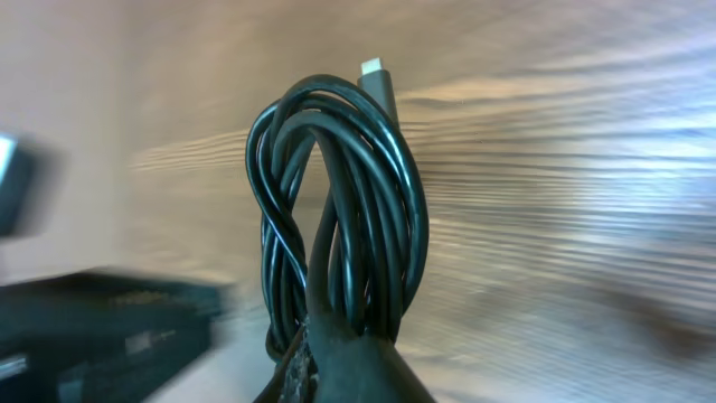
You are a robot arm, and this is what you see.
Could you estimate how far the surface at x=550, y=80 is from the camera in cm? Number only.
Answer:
18.2
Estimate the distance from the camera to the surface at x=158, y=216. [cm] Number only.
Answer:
60.3
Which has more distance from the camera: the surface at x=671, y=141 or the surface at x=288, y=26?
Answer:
surface at x=288, y=26
